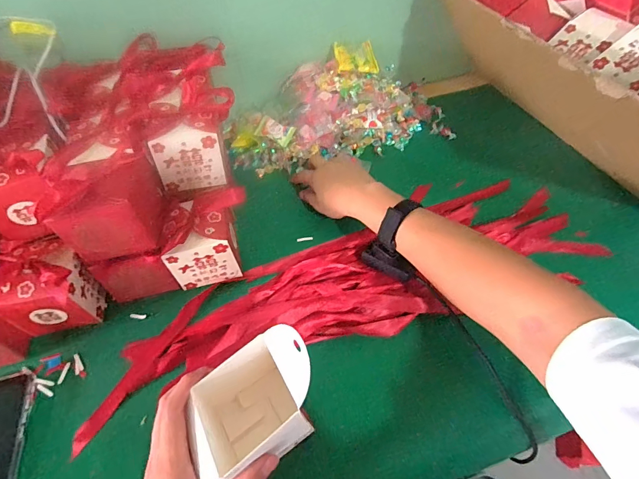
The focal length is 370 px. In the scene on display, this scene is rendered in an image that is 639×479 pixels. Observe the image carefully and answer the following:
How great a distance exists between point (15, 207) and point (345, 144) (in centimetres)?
48.7

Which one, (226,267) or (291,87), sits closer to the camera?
(226,267)

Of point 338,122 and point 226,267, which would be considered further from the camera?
point 338,122

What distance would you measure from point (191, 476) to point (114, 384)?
0.19 m

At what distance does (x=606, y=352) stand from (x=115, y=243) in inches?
18.72

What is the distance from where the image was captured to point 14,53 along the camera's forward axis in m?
0.53

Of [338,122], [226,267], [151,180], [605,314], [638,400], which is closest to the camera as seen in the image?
[638,400]

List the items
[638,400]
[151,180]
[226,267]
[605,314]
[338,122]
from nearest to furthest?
[638,400] < [605,314] < [151,180] < [226,267] < [338,122]

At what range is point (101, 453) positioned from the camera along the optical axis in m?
0.77

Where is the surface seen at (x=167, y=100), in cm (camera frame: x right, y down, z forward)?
(-19.7, -18.0, 47.3)

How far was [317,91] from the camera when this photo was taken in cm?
65.5

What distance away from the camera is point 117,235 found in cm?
42.8

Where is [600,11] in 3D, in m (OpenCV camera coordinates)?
(0.435, -0.353, 0.550)

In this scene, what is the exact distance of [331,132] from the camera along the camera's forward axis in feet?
2.14

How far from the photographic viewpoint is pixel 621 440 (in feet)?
0.88

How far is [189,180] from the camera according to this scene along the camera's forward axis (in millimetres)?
498

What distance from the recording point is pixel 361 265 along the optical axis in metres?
0.49

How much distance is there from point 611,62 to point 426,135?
29.3cm

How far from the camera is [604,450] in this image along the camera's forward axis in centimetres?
27.7

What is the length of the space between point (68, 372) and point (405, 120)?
0.66 metres

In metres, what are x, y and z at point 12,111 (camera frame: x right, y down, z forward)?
(-0.412, -0.172, 0.494)

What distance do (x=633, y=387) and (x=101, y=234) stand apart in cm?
49.5

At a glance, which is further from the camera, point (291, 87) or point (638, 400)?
point (291, 87)
